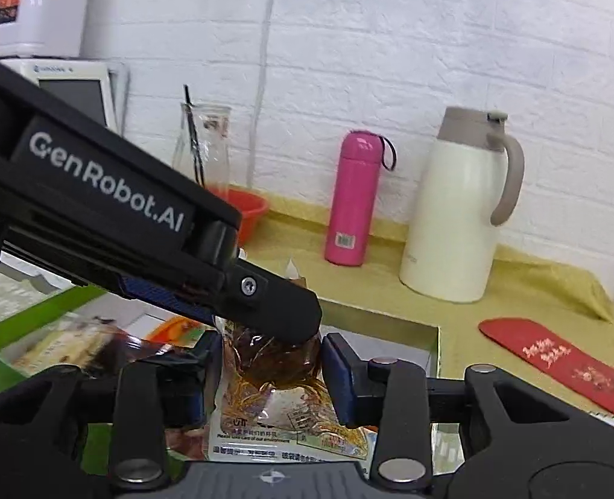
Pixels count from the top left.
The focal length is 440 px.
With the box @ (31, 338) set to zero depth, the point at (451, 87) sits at 367 mm.
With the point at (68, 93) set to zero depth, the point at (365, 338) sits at -323 mm.
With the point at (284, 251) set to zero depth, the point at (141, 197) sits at -620 mm.
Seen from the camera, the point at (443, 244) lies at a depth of 595 mm.
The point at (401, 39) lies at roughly 649 mm from the camera.
